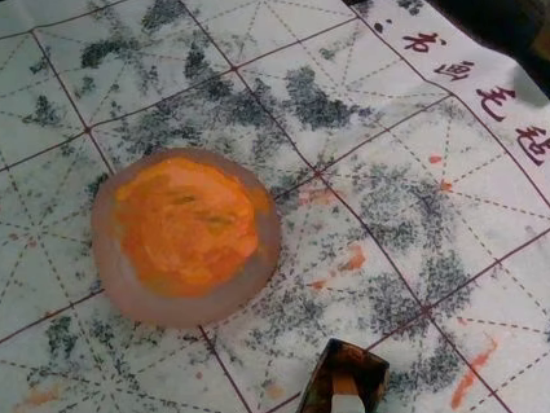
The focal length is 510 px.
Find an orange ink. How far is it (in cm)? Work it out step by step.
Pixel: (185, 215)
Edges: (128, 259), (245, 188)
Size in pixels = √((245 - 128)² + (259 - 188)²) = 137 px
Real size ≈ 6.9 cm
Depth = focal length · real size / size in pixels = 510 · 6.9 / 137 = 25.7 cm
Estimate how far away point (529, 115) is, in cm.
30.4
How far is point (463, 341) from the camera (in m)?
0.248
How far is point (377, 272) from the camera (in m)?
0.260
